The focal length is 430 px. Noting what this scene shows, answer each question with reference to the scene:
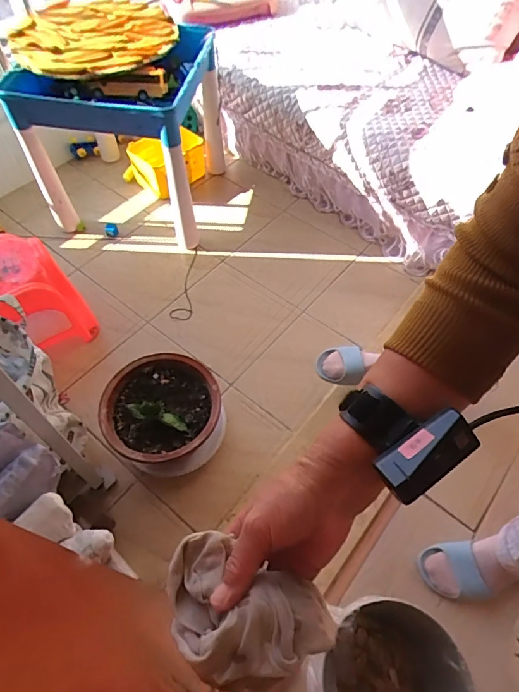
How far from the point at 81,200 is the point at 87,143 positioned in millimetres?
262

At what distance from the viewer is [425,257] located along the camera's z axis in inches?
48.86

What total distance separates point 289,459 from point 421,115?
102.5cm

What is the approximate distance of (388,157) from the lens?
115.5 cm

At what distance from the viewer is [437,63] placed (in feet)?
4.488

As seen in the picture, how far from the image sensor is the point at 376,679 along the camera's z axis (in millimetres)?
648

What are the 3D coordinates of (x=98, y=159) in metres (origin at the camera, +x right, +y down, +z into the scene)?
(-0.572, -0.663, 1.526)

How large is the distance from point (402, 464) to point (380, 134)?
3.728ft

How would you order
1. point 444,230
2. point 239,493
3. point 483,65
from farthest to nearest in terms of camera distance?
1. point 483,65
2. point 444,230
3. point 239,493

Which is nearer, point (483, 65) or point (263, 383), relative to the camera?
point (263, 383)

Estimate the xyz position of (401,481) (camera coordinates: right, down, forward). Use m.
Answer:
(0.093, 0.089, 0.277)

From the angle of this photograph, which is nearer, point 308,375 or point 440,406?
point 440,406

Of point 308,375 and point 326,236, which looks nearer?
point 308,375

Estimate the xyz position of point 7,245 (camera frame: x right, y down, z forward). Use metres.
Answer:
(-0.583, -0.232, 0.987)

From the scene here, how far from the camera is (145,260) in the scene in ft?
4.198

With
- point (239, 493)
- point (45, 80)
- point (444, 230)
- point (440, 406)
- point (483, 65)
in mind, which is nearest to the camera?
point (440, 406)

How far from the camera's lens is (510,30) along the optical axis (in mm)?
1241

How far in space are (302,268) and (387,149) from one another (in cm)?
38.6

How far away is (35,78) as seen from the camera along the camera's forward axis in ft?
3.242

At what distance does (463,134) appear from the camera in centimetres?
119.5

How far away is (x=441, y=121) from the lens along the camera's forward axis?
1211mm

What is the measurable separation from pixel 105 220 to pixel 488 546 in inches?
53.51

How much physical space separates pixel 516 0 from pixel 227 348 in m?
1.253
